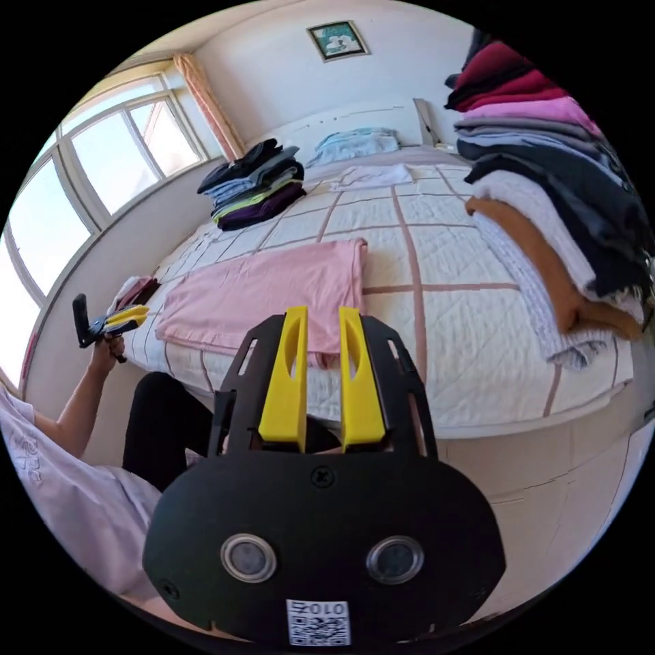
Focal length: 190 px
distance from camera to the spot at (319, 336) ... 23.0cm
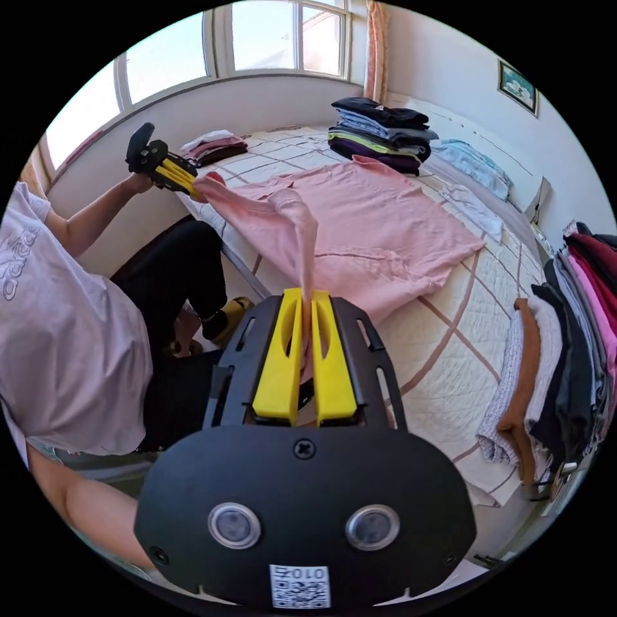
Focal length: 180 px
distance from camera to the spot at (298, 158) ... 53.3cm
